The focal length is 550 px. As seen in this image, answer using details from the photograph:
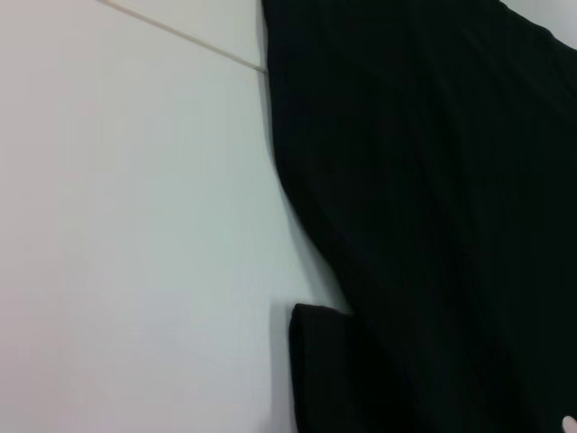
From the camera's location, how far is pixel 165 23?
28.8 cm

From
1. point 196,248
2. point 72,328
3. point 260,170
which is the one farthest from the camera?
point 260,170

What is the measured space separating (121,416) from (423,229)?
187 mm

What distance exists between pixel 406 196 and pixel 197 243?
5.31 inches

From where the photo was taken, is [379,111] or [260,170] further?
[379,111]

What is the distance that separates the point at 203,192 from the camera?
24.0 cm

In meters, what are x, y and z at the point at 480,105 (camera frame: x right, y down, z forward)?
(0.151, -0.088, 0.423)

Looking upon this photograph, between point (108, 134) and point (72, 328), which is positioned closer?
point (72, 328)

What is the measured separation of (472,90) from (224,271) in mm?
295

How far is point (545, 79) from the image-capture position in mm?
526

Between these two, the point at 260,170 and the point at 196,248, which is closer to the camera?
the point at 196,248

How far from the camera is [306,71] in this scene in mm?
326

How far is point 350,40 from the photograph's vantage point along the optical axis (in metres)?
0.37

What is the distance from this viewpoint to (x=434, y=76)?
1.344ft

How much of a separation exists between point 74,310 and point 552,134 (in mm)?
421

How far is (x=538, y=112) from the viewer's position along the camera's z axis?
18.74 inches

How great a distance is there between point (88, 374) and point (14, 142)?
3.62 inches

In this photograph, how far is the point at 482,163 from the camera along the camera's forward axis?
0.38 m

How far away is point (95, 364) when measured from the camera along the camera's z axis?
7.01 inches

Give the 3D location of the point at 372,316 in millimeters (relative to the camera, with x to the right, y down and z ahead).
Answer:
(40, 42, 242)

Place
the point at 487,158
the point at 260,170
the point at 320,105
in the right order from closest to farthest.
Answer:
1. the point at 260,170
2. the point at 320,105
3. the point at 487,158

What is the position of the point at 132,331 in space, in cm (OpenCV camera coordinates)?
(-5.2, 3.9, 19.1)

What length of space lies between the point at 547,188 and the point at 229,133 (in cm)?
26.2
